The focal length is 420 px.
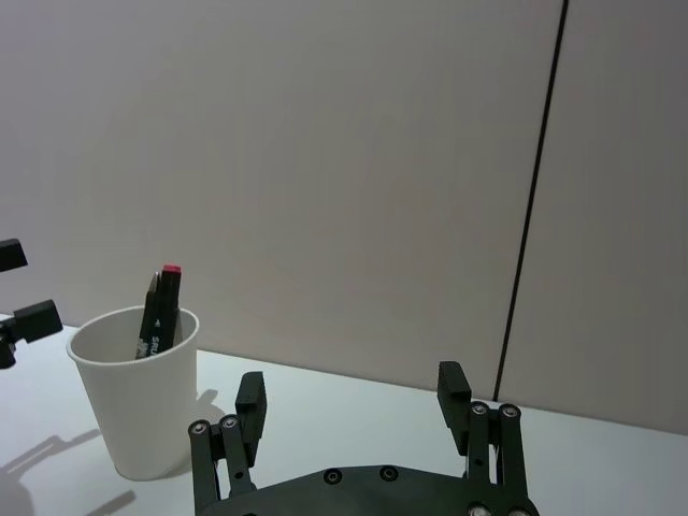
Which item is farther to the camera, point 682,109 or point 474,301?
point 474,301

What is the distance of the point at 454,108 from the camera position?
13.25 inches

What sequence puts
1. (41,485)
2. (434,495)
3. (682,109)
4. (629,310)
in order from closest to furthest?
(434,495)
(682,109)
(41,485)
(629,310)

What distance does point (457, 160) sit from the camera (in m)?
0.350

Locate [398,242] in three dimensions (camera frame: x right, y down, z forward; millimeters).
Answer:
(53, -15, 389)

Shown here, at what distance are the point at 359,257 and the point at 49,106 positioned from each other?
357 mm

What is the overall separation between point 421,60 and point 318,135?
105 mm

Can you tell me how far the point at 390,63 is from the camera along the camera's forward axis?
13.29 inches

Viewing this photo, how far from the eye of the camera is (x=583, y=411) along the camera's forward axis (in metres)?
0.398

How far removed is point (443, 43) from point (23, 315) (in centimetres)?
33.0

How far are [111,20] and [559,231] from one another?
0.440 meters

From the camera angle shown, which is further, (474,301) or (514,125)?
(474,301)

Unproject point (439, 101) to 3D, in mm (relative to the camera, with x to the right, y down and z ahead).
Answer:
(79, -126, 338)

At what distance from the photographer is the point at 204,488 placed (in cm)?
11.8

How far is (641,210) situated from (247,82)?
34.1 centimetres

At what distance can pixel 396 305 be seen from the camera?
41.2 centimetres

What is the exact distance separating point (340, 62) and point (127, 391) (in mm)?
297

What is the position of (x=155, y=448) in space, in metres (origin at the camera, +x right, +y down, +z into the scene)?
(-0.139, 0.143, 0.314)

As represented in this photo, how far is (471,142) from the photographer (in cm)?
34.2

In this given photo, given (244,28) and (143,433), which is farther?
(244,28)

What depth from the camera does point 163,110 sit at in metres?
0.404

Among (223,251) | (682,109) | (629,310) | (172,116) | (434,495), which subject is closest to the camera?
(434,495)

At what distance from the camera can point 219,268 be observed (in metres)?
0.451
